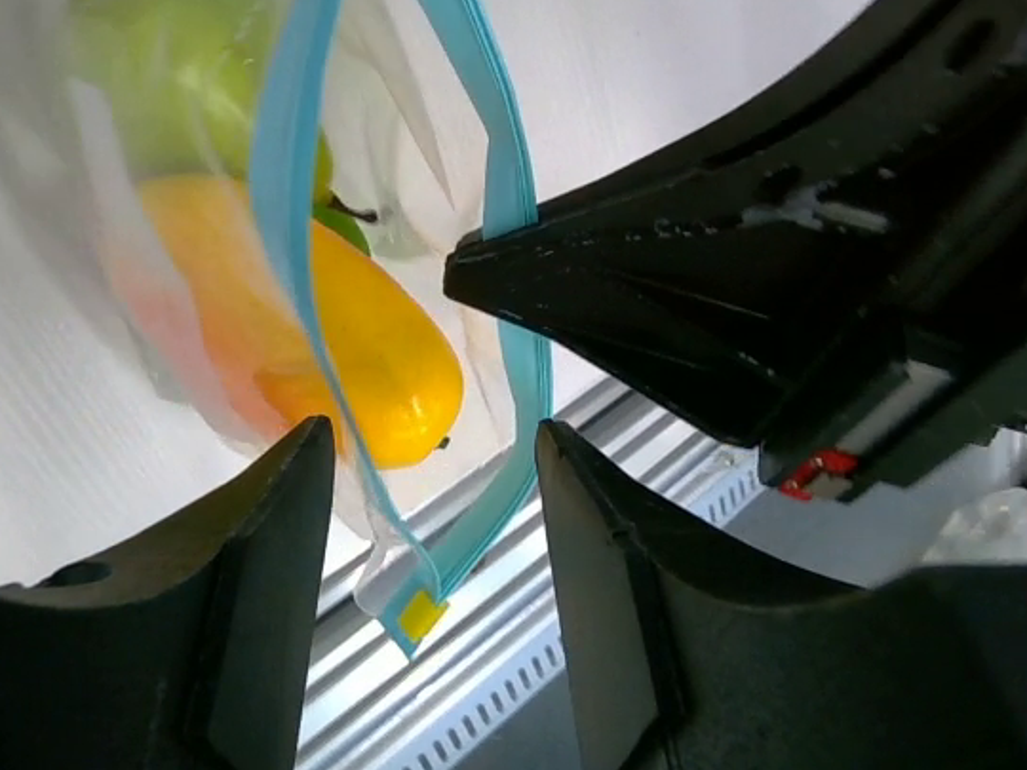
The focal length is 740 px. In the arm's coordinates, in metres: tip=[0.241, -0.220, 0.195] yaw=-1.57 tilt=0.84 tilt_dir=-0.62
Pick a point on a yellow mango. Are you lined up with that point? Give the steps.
Yellow mango: at (394, 360)
Spot straight below the gripper: (348, 384)
Error right in the picture ≈ 0.012 m
Error up in the picture ≈ 0.005 m
Picture right, in the arm's axes = (cos(yaw), sin(yaw)) = (cos(-1.57), sin(-1.57)) = (0.001, -1.000)
Picture up, in the arm's axes = (-sin(yaw), cos(yaw)) = (1.000, 0.001)
Move = error right × picture right + error up × picture up = 0.012 × (0.001, -1.000) + 0.005 × (1.000, 0.001) = (0.005, -0.012) m
New position = tip + move = (0.241, -0.220) + (0.005, -0.012) = (0.246, -0.232) m
Length of the move = √(0.005² + (-0.012)²) = 0.013 m
Lined up (within 0.02 m)? 0.013 < 0.02, so yes
